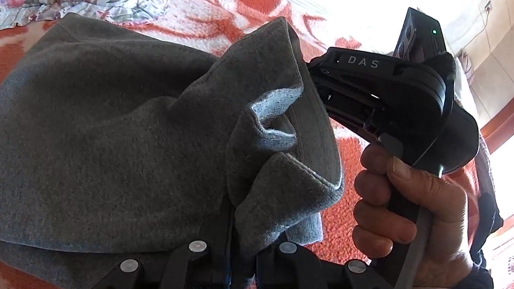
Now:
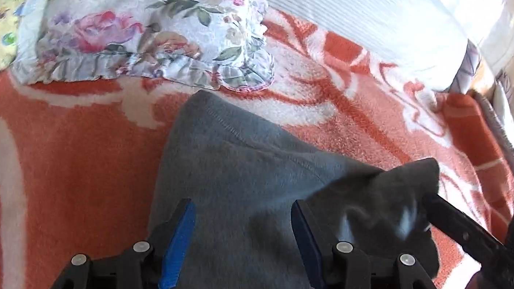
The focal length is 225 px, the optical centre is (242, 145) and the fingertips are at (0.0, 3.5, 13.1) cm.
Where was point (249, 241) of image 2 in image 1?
[48, 123]
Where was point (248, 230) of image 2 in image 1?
[50, 113]
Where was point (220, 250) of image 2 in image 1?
[20, 124]
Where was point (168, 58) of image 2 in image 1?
[70, 4]
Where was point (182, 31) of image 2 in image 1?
out of view
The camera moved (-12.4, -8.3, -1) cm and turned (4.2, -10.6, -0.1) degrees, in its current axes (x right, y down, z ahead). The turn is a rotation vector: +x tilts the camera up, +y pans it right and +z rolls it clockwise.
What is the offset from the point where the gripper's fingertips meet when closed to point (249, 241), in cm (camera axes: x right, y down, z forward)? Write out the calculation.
Match in image 1: (48, 123)
Lens distortion: too large to triangulate
Depth by eye ≈ 16.4 cm
Right of the camera ≈ 0.5 cm
Down from the camera ≈ 7.5 cm
From the fingertips = (right, down, depth) − fingertips = (0.5, 7.5, 16.4) − (0.0, 3.5, 13.1) = (0.5, 4.0, 3.3) cm
Would closing now pinch that exact spot? no
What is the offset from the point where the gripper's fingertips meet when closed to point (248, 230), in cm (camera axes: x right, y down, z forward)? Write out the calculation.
Match in image 1: (50, 113)
Lens distortion: too large to triangulate
Depth by eye ≈ 16.9 cm
Right of the camera ≈ 0.5 cm
Down from the camera ≈ 6.7 cm
From the fingertips = (right, down, depth) − fingertips = (0.5, 6.7, 16.9) − (0.0, 3.5, 13.1) = (0.5, 3.2, 3.8) cm
Would closing now pinch that exact spot? no
